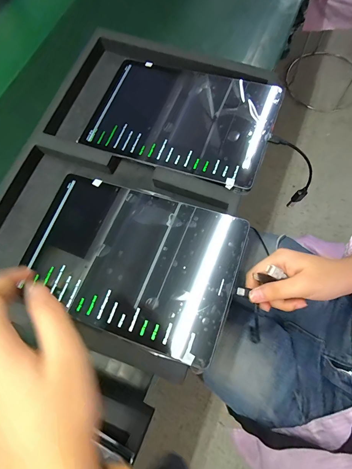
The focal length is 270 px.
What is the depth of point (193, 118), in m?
0.380
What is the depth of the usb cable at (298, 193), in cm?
41.0
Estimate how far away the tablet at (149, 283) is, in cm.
32.7
